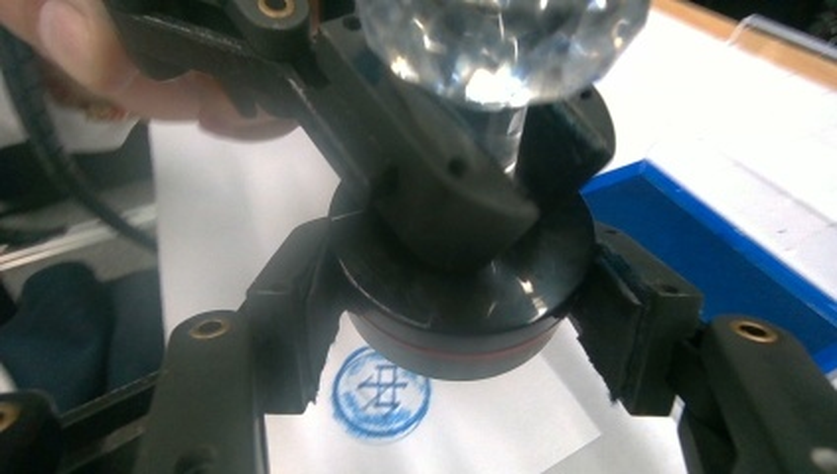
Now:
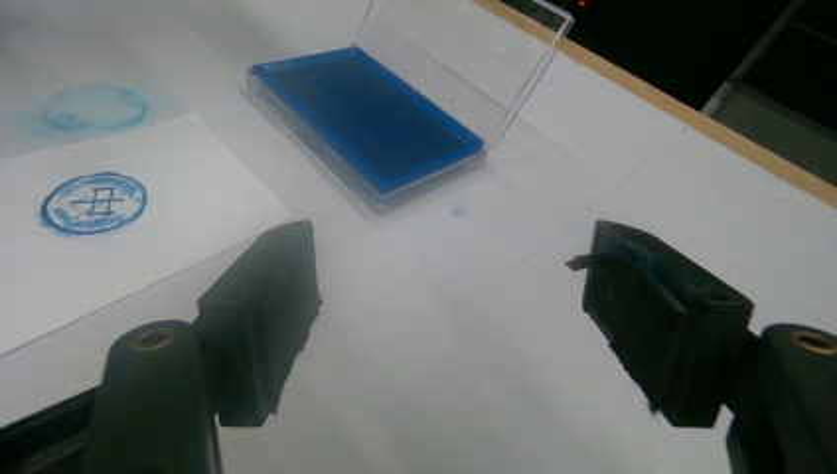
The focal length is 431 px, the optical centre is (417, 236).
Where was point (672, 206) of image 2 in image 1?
out of view
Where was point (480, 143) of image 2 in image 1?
out of view
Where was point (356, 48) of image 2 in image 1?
[645, 162]
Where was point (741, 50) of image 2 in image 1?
out of view
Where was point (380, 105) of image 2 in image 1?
[696, 258]
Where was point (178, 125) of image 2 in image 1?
hidden
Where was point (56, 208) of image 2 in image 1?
[345, 392]
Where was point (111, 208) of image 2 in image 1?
[396, 397]
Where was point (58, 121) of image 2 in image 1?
hidden
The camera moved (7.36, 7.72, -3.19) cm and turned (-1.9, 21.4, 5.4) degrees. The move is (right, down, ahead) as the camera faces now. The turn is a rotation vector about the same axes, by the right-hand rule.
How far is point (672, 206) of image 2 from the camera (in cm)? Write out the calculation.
Same point in image 1: out of view, so can't triangulate
Depth: about 29.0 cm
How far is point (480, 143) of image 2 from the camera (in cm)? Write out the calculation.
Same point in image 1: out of view, so can't triangulate
Depth: about 26.4 cm
